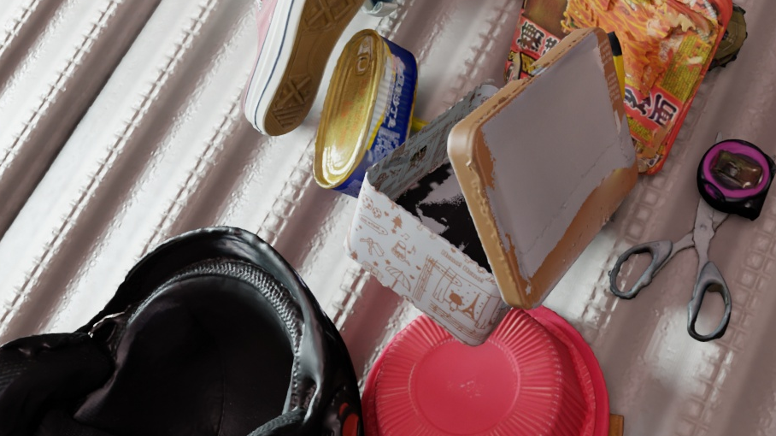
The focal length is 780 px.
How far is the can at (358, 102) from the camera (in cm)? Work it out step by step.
Edge pixels: (386, 38), (346, 194)
True size ≈ 14.2 cm
Size in the image = sqrt((386 - 346)^2 + (194 - 38)^2) = 161 px
Distance from the camera = focal length * true size / size in the image = 780 * 14.2 / 161 = 68.8 cm
